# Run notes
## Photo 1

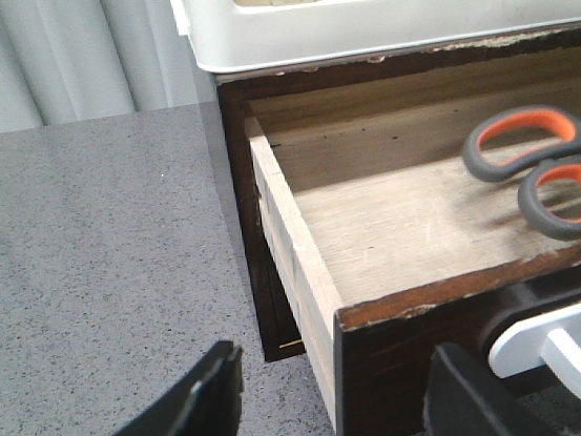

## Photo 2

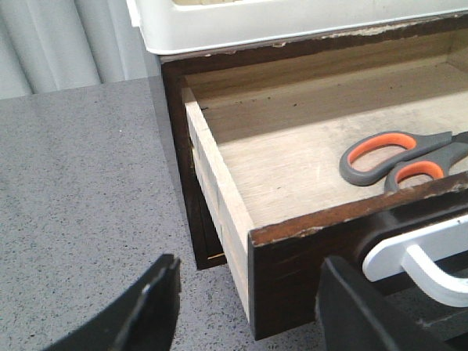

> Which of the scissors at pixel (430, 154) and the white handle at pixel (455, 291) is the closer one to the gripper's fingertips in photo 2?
the white handle
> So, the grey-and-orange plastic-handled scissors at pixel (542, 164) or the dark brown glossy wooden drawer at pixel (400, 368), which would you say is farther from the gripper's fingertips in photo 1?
the grey-and-orange plastic-handled scissors
